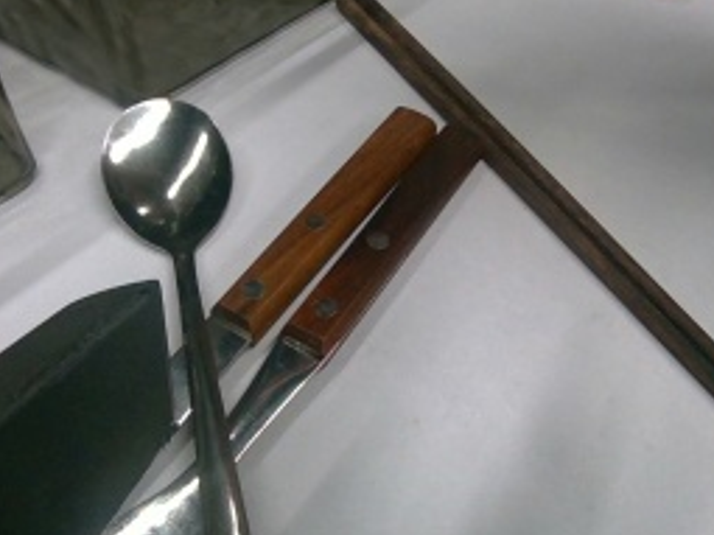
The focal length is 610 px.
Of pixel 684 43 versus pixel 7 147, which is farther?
pixel 684 43

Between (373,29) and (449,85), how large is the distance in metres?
0.05

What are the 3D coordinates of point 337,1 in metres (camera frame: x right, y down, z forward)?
(-0.008, -0.117, 0.266)

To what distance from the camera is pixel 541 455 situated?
0.451 feet

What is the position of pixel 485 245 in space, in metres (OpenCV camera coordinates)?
(0.039, -0.007, 0.180)

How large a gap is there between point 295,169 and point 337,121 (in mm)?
30

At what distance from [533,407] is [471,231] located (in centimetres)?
6.0

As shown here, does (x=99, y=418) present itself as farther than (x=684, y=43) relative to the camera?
No

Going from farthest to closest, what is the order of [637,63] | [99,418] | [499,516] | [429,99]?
[637,63] > [429,99] > [499,516] > [99,418]

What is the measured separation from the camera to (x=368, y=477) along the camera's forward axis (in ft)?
0.44

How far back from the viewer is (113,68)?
203 mm

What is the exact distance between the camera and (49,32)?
8.28 inches

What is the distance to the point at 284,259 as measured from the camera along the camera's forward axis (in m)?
0.16

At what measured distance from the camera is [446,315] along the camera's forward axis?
0.532 ft

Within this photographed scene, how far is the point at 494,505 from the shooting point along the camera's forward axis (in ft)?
0.42

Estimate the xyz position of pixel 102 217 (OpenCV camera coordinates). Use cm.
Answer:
(-7.3, -1.5, 18.1)

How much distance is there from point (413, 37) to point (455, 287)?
0.12m

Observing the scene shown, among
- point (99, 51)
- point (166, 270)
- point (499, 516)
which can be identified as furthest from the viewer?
point (99, 51)

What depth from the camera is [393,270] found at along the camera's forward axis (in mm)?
166

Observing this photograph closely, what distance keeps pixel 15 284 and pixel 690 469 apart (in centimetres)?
17.4

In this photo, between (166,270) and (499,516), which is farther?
(166,270)

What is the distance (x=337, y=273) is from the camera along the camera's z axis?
159 mm

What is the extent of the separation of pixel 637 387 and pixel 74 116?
7.66 inches
